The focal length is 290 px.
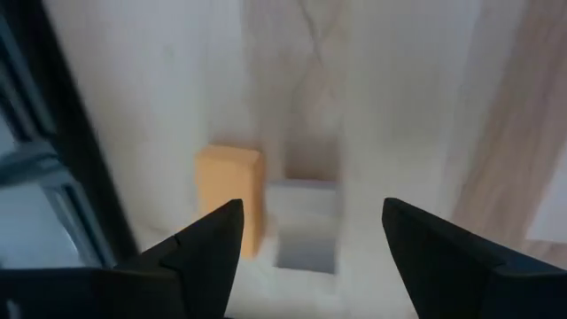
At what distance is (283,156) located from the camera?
5.87 inches

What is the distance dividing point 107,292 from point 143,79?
5.24 inches

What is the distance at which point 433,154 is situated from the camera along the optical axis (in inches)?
5.17

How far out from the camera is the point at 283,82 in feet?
0.431

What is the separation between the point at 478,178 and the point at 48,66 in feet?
0.702

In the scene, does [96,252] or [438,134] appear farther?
[96,252]

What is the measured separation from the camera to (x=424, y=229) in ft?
0.258

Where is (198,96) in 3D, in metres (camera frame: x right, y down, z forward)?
(-0.044, -0.033, 0.144)

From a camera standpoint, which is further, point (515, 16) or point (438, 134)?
point (438, 134)

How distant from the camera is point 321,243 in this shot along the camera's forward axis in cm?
17.0

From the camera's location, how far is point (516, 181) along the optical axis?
0.128 meters

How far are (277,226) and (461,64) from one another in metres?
0.122

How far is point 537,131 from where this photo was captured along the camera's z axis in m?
0.117

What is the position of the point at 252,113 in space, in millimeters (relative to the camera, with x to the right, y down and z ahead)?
(-17, -24, 142)

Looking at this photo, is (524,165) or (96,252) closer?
(524,165)

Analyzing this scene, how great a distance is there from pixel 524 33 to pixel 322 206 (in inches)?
4.15

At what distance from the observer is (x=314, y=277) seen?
186 millimetres

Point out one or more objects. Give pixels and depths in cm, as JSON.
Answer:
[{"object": "pale block", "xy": [306, 223], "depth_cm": 16.5}, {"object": "orange block", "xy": [232, 190], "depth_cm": 14.2}]
